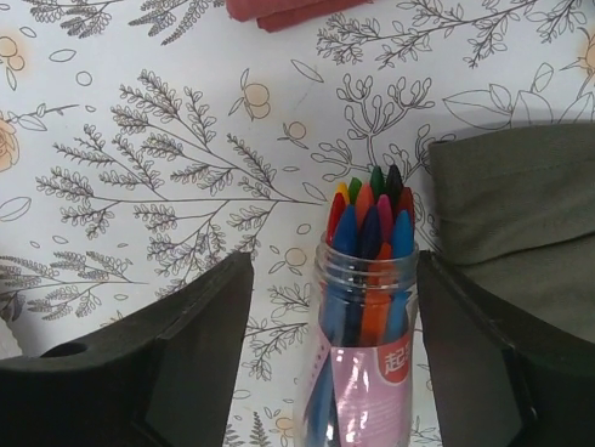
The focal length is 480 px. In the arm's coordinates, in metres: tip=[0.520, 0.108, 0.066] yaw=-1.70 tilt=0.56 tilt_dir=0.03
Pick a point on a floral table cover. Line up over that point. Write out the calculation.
Floral table cover: at (141, 136)
Going straight down, the gripper lands at: (338, 244)
Offset right in the image ≈ -0.083 m
Offset up in the image ≈ 0.029 m
Image right, in the arm's axes = (cos(yaw), sin(yaw)) = (cos(-1.70), sin(-1.70)) = (-0.129, -0.992)
Image up, in the arm's axes = (-sin(yaw), cos(yaw)) = (0.992, -0.129)
Move = offset right × image right + offset up × image up = -0.083 × (-0.129, -0.992) + 0.029 × (0.992, -0.129) = (0.039, 0.079) m
Goal = tip + move = (0.520, 0.108) + (0.039, 0.079) = (0.559, 0.187) m
Length of the move = √(0.039² + 0.079²) = 0.088 m
Lined up to begin with (within 0.02 m)? 0.088 ≥ 0.02, so no
